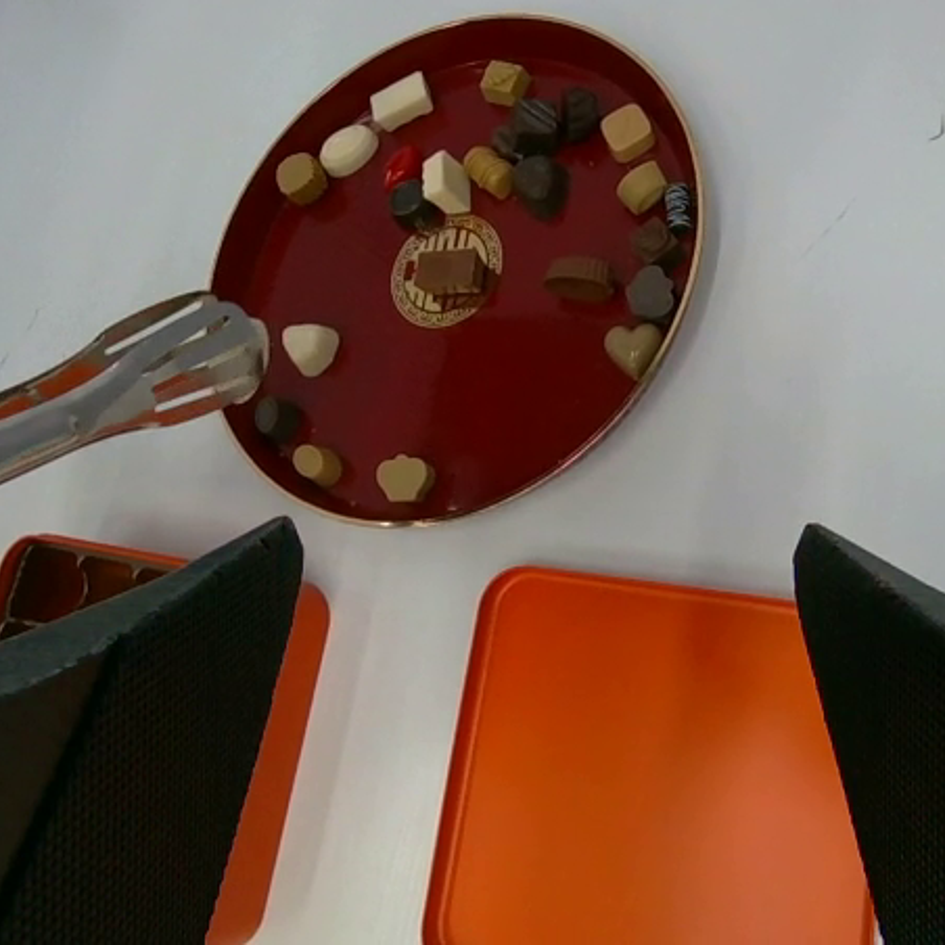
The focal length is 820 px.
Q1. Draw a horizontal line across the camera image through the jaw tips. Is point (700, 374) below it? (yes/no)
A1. no

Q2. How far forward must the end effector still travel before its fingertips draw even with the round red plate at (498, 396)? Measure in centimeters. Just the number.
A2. 20.9

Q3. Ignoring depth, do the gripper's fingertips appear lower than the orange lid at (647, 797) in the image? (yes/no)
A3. no

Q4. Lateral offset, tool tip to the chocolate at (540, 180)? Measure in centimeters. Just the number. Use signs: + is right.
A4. -0.9

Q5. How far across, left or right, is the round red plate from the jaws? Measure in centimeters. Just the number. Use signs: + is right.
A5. -3.0

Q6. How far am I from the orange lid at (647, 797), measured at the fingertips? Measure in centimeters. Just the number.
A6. 24.4

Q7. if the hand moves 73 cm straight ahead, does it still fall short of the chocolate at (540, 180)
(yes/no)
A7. no

